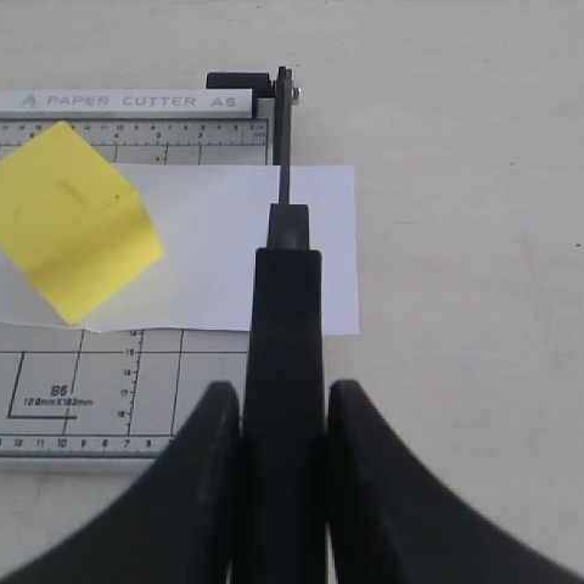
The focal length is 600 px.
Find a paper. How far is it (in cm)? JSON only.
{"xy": [71, 224], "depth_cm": 26.2}
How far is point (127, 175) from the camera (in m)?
0.347
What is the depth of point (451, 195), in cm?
38.4
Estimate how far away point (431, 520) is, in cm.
7.1
